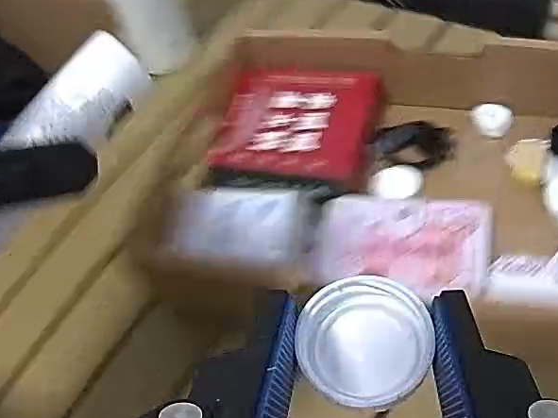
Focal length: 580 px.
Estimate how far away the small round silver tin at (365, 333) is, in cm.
12.0
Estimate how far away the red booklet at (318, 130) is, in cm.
42.7
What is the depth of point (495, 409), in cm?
8.2
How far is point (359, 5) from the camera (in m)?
0.572
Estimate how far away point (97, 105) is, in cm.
19.9
